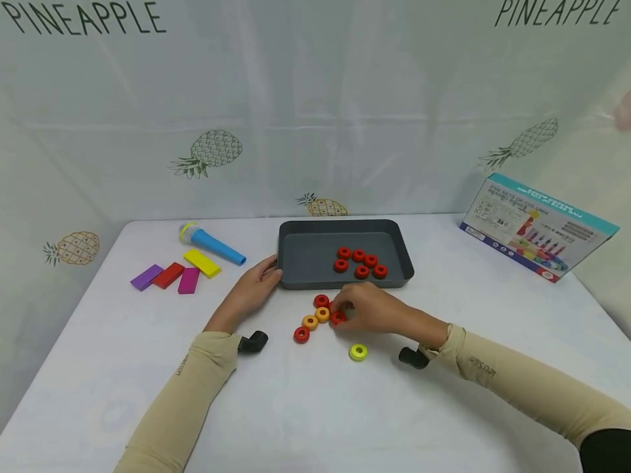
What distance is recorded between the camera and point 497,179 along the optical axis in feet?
1.98

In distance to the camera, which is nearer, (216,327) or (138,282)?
(216,327)

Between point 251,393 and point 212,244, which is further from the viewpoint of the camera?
point 212,244

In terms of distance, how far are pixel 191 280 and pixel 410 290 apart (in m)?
0.44

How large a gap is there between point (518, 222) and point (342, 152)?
383mm

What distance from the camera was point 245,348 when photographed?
477 millimetres

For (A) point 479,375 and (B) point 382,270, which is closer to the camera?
(A) point 479,375

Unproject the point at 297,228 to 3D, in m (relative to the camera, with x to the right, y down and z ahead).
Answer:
(-0.041, -0.021, 0.697)

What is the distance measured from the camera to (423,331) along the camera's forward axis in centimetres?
41.0

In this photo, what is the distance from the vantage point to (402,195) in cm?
69.9

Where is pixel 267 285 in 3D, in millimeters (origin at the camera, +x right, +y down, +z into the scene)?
(-86, 98, 536)

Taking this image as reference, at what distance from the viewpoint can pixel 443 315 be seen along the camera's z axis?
569 millimetres

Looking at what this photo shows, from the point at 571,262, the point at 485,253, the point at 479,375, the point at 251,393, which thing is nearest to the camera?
the point at 479,375

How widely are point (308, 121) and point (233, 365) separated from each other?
0.46 m

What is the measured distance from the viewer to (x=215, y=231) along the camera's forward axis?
748mm

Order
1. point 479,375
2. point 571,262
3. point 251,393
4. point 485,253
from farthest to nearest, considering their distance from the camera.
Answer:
point 485,253
point 571,262
point 251,393
point 479,375

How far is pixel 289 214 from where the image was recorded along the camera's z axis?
0.74 m

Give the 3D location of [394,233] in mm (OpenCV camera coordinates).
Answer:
(176, -8, 674)

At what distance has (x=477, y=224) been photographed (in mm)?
687

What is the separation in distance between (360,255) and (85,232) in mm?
624

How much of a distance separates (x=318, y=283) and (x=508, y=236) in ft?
1.37

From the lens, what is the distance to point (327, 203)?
2.360 ft

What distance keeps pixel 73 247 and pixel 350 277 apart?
1.968 ft
